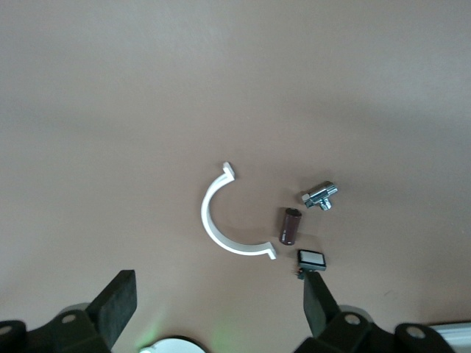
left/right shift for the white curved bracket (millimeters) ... 35 right
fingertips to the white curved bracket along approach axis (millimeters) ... 360
